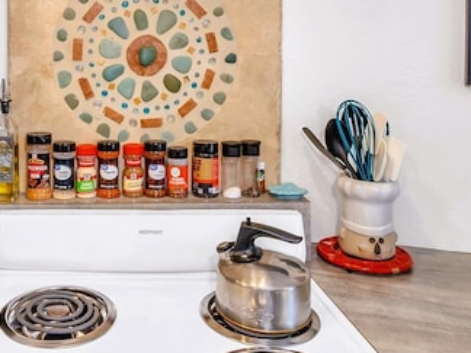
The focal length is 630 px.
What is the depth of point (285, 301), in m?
0.998
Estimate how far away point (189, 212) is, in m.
1.231
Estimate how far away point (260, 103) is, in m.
1.359
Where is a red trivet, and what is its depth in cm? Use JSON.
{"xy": [364, 265], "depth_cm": 121.7}
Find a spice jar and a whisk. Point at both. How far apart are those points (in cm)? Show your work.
Spice jar: pixel (38, 166), depth ≈ 127.1 cm
Whisk: pixel (356, 137), depth ≈ 128.4 cm
Gap in the image plane ≈ 65.0 cm
Depth gap = 128.4 - 127.1 = 1.3 cm
Distance = √(gap in the image plane² + depth gap²) = √(65.0² + 1.3²) = 65.0 cm
